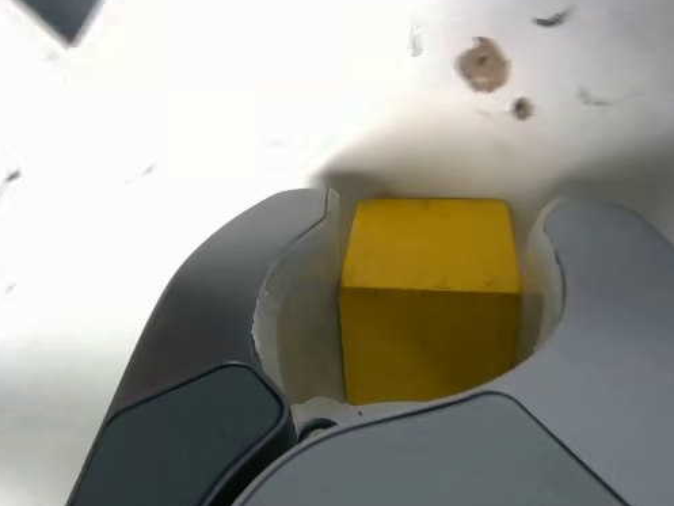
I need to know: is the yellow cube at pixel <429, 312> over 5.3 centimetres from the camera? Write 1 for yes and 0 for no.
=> 1
